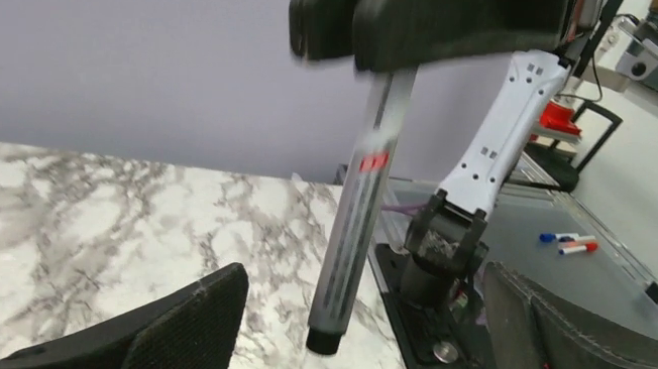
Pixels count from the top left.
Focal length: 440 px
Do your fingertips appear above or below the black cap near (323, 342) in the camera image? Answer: The fingertips appear above the black cap near (323, 342) in the camera image.
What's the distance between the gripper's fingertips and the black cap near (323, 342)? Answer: I'd put it at 4.0 cm.
